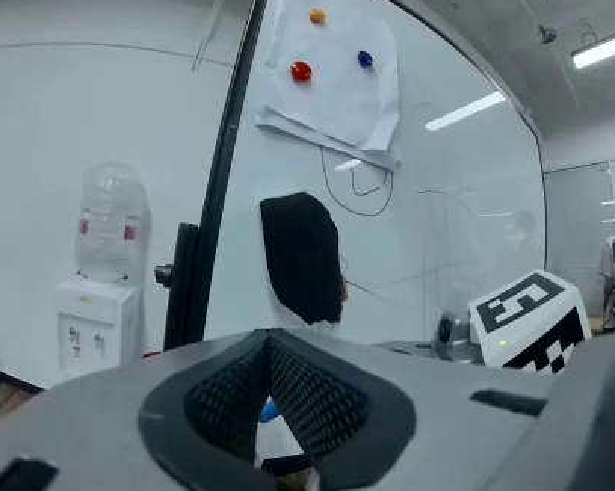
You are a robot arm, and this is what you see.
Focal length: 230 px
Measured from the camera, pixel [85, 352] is 23.9 inches away.
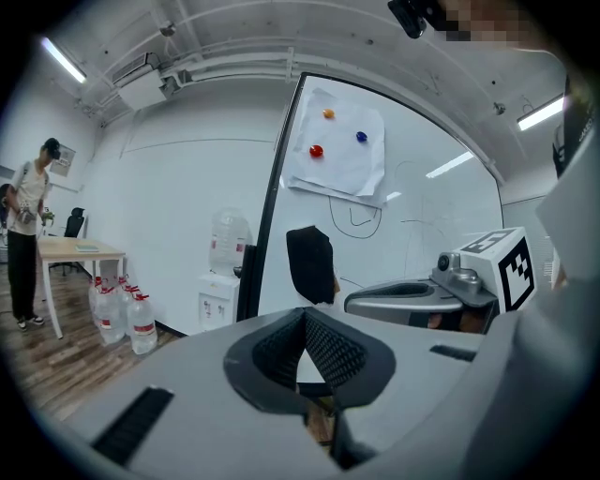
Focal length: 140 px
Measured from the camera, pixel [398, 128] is 12.2 inches away.
